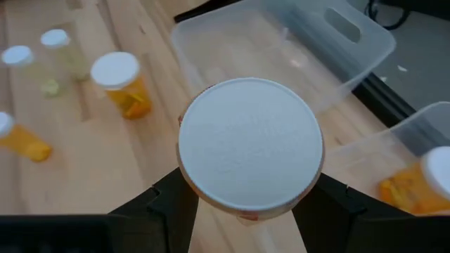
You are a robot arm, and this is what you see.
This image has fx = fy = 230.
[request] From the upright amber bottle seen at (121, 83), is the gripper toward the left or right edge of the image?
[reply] right
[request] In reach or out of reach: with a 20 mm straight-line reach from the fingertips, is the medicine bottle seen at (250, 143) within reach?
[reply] no
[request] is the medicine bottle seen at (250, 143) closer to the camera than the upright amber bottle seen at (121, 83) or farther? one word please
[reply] closer
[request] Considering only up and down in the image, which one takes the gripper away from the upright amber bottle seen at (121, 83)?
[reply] down
